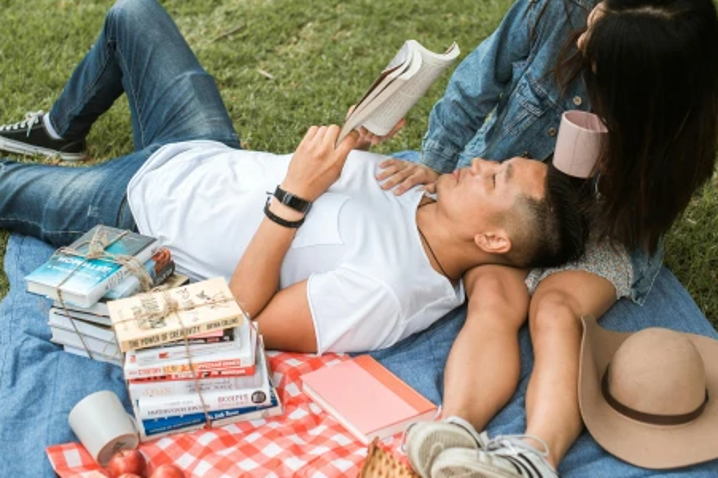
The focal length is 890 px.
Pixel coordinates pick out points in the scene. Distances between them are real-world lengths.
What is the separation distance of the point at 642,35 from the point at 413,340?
1.46 meters

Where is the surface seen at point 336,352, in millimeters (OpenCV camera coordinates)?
(-84, 429, 3388)

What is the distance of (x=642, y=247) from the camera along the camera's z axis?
3.52 metres

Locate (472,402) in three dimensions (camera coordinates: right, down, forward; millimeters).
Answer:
(388, 557, 3072)

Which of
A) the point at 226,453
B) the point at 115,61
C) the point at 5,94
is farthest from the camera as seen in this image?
the point at 5,94

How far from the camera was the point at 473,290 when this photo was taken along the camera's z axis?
347 centimetres

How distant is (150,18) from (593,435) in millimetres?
2632

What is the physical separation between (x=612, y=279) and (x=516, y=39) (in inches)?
43.4

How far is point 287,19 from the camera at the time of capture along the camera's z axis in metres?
6.23

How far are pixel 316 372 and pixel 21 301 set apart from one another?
123cm

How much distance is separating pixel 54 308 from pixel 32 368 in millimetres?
229

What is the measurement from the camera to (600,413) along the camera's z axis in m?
3.08

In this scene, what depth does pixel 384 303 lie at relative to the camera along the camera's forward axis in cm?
320

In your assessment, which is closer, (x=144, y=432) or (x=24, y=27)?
(x=144, y=432)

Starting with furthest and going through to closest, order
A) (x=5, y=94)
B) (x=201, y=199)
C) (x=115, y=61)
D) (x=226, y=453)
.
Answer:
(x=5, y=94), (x=115, y=61), (x=201, y=199), (x=226, y=453)

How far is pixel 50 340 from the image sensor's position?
345 cm

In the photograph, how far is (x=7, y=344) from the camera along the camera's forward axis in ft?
11.0

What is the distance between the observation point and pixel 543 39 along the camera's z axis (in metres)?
3.73

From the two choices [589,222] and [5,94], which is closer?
[589,222]

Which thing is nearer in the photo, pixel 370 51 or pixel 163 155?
pixel 163 155

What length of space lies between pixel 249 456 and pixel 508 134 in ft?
6.01

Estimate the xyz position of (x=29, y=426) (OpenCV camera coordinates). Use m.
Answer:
(-1.10, 0.63, 3.03)

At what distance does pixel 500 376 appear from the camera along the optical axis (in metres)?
3.18
